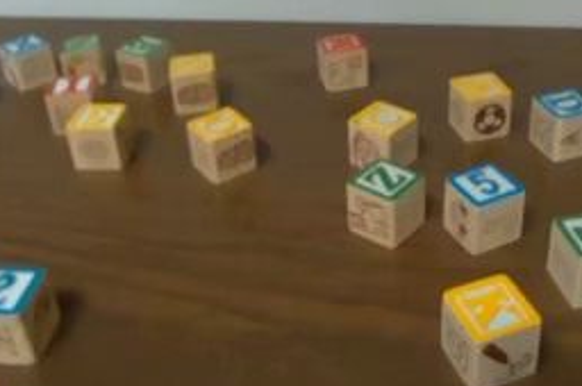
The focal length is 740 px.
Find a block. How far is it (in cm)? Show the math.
Location: (487, 316)
Endpoints: (474, 281), (508, 382)
Size in pixels = sqrt((508 - 474)^2 + (382 - 281)^2) = 107 px
Actual size: about 4.2 cm
Distance = focal length * actual size / size in pixels = 740 * 4.2 / 107 = 29.0 cm
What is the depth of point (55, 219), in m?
0.41
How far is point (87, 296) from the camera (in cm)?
36.0
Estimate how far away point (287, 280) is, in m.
0.36
